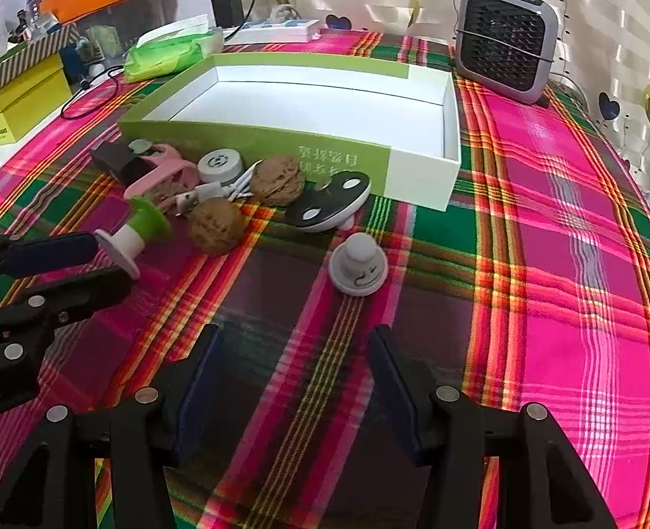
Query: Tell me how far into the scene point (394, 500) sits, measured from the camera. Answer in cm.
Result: 9.2
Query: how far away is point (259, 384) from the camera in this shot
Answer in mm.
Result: 119
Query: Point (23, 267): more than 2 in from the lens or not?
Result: Yep
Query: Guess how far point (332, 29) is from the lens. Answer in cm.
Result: 45.4
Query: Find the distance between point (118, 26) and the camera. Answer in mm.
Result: 376
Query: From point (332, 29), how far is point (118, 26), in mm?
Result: 407
